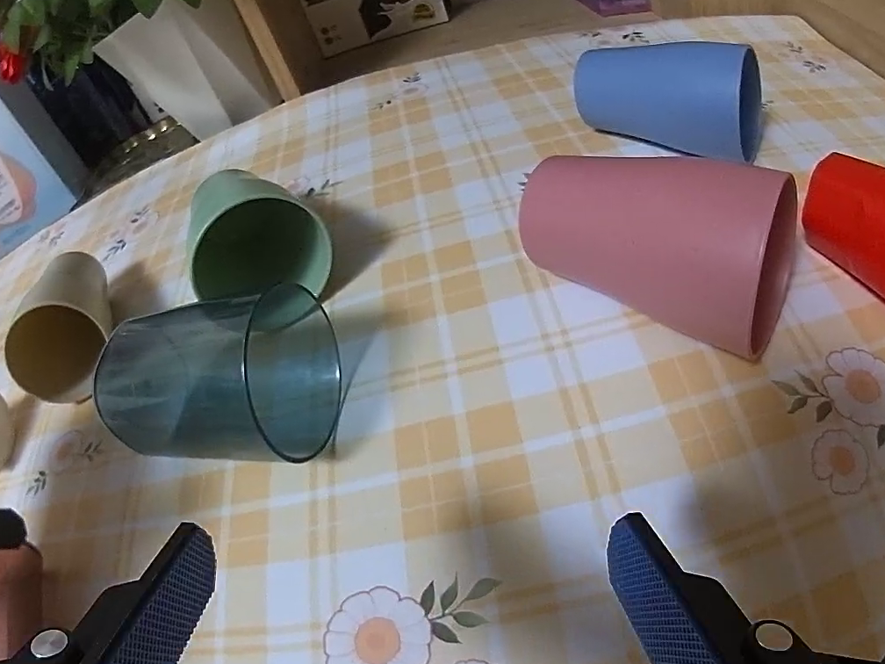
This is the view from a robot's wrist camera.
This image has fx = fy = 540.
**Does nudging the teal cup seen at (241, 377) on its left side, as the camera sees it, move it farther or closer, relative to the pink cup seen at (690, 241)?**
closer

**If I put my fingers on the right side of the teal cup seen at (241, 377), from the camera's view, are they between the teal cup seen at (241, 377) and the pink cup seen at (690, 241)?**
yes

